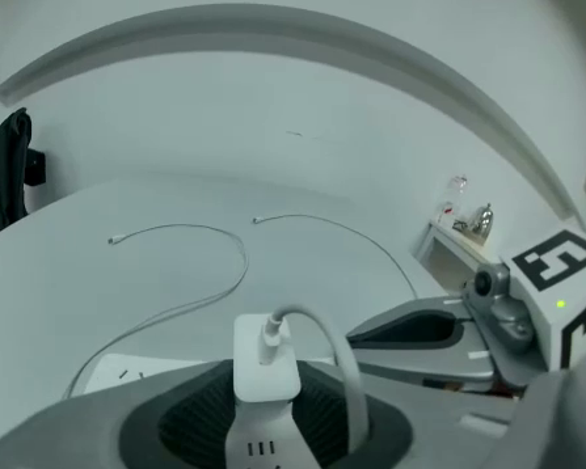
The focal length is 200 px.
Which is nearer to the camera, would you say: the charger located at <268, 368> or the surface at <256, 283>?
charger located at <268, 368>
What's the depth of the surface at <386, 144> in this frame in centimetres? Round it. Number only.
92
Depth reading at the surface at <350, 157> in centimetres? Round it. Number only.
95
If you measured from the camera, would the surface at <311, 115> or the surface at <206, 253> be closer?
surface at <206, 253>
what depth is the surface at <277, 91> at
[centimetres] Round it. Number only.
82
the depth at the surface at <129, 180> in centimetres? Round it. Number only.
64
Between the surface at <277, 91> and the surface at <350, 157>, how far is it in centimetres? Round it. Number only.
45
